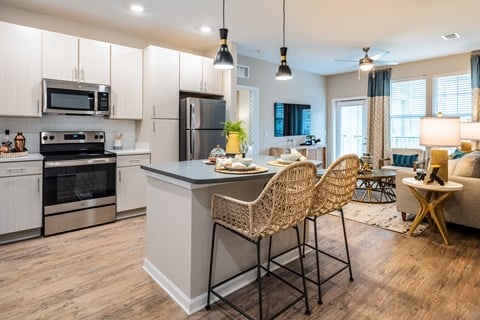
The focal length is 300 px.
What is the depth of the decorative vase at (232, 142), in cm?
252.7
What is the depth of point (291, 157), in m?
2.58
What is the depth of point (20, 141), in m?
3.47
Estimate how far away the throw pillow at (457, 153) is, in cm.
468.6
